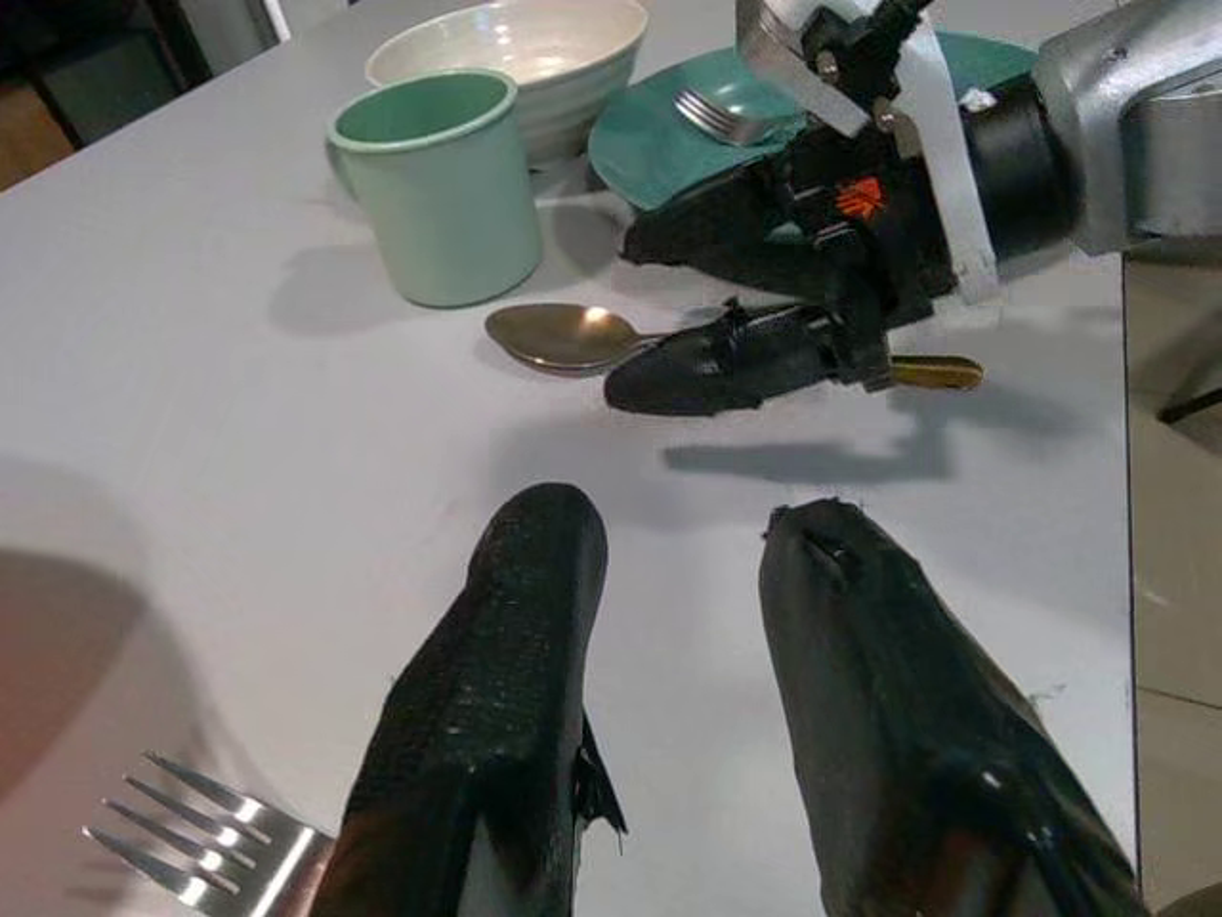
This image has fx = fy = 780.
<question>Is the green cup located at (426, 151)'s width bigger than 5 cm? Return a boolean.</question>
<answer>True</answer>
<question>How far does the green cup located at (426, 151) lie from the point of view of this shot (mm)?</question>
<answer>302 mm.</answer>
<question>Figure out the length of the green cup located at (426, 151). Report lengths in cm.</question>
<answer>That's around 11 cm.</answer>
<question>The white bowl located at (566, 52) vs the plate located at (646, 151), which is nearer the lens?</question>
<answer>the plate</answer>
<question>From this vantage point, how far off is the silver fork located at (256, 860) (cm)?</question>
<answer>Looks like 19 cm.</answer>
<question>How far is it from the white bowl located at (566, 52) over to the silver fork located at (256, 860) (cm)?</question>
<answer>About 46 cm.</answer>
